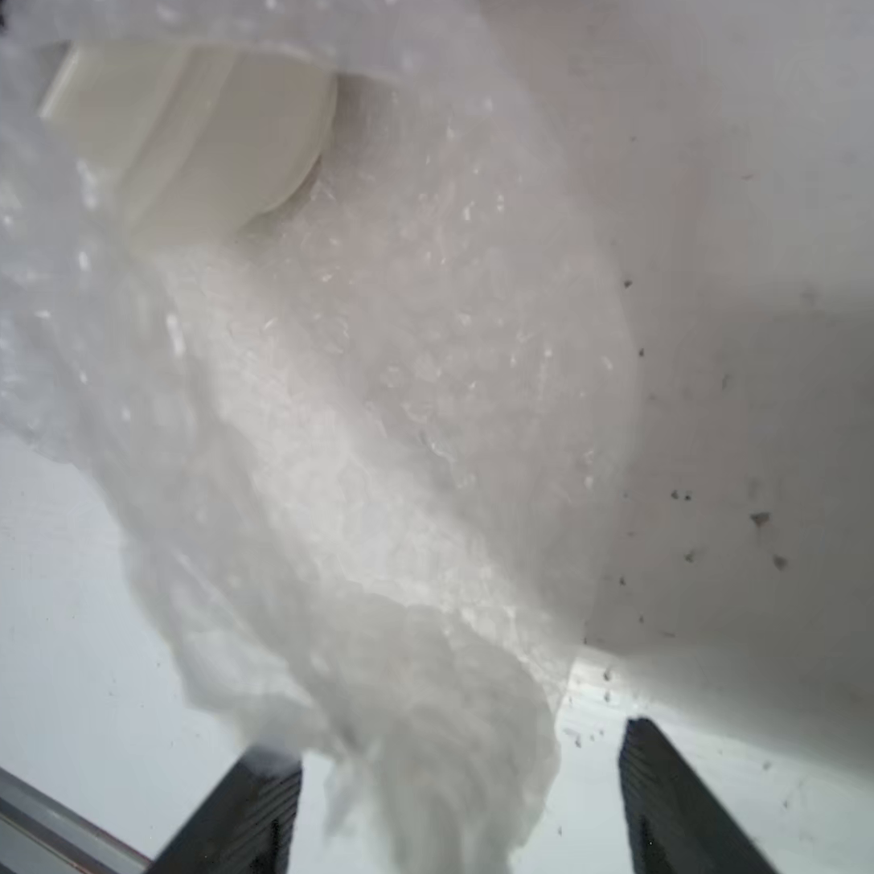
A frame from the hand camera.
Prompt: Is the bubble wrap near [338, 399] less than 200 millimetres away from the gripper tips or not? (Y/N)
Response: Y

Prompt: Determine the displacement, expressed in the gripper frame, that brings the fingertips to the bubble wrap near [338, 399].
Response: left 36 millimetres, up 28 millimetres, forward 83 millimetres

